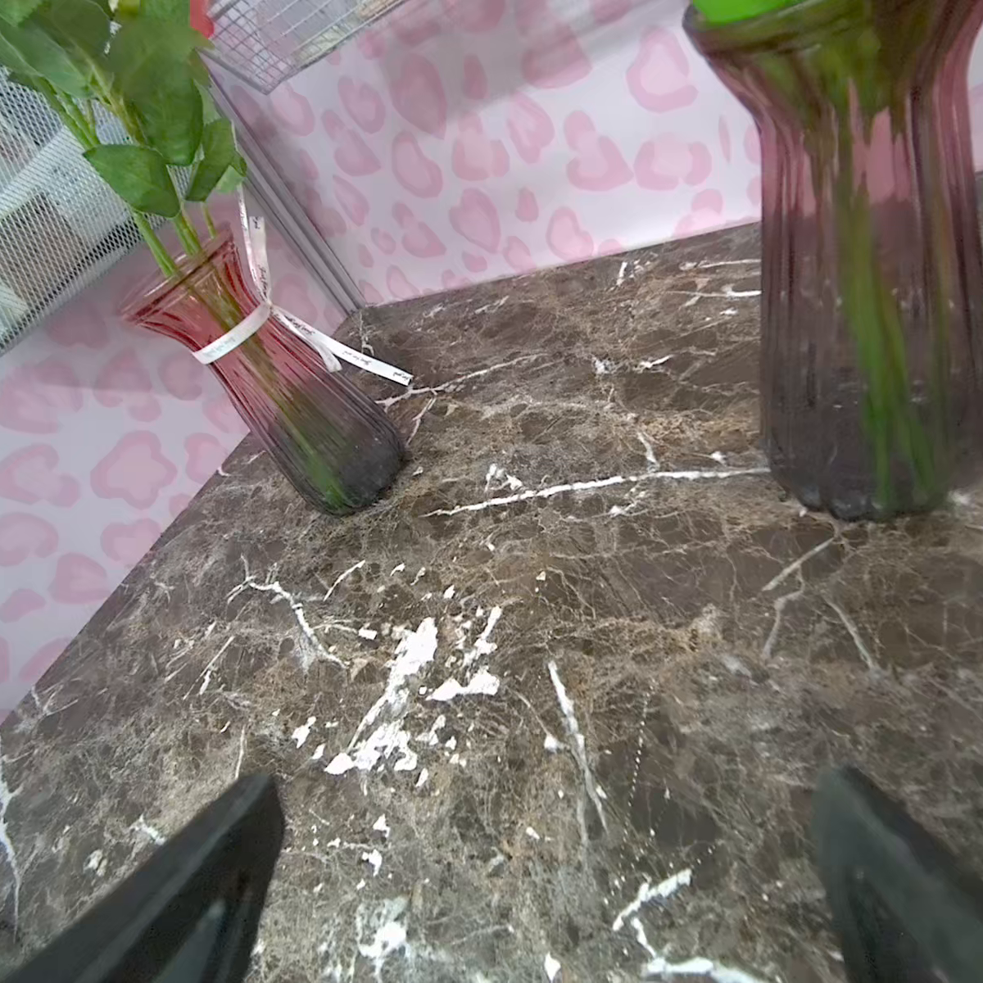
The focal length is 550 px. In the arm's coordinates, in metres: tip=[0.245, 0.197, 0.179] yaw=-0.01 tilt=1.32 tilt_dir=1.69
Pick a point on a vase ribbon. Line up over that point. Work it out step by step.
Vase ribbon: at (337, 353)
Where the gripper would land: (742, 979)
Error right in the picture ~ -0.206 m
Error up in the picture ~ 0.368 m
Picture right, in the arm's axes = (cos(yaw), sin(yaw)) = (cos(-0.01), sin(-0.01)) = (1.000, -0.010)
Picture up, in the arm's axes = (-sin(yaw), cos(yaw)) = (0.010, 1.000)
Move = error right * picture right + error up * picture up = -0.206 * (1.000, -0.010) + 0.368 * (0.010, 1.000) = (-0.202, 0.370) m
New position = tip + move = (0.245, 0.197) + (-0.202, 0.370) = (0.043, 0.567) m
Distance to move = sqrt((-0.202)**2 + 0.370**2) = 0.422 m
Lined up before the move (within 0.02 m)? 0.422 >= 0.02, so no
